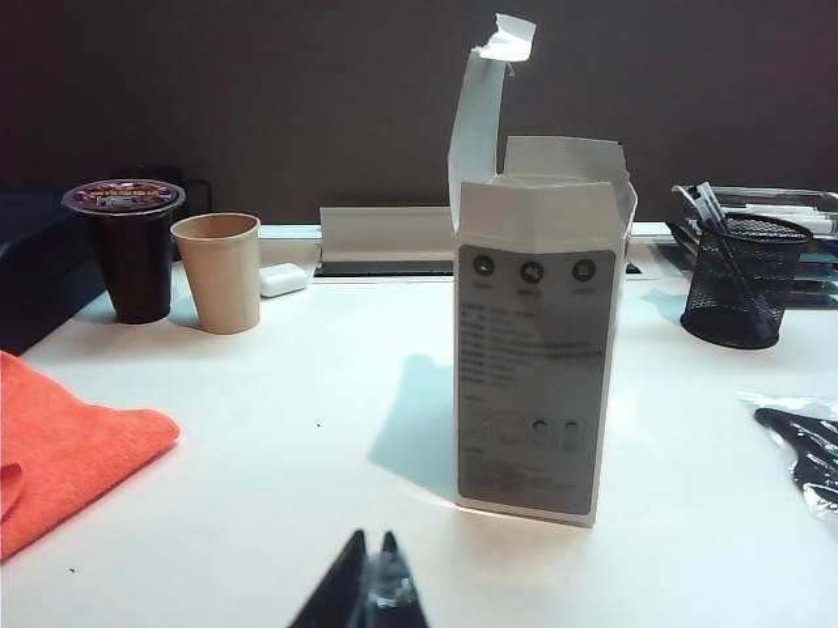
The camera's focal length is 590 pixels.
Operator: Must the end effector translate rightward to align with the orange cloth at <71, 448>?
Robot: No
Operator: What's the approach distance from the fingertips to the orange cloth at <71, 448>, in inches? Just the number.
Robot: 8.4
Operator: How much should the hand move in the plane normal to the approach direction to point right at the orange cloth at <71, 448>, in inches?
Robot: left: 8.4, then down: 6.7
